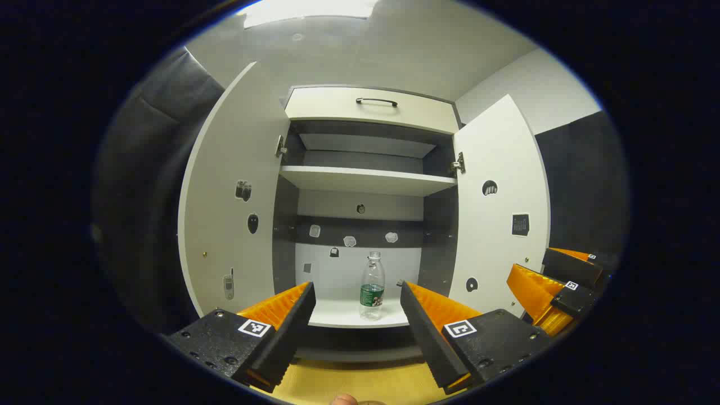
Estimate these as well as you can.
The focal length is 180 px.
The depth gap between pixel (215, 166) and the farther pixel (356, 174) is 0.255m.
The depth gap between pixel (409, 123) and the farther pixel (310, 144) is 0.193m.
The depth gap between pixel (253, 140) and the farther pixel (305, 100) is 0.149m.
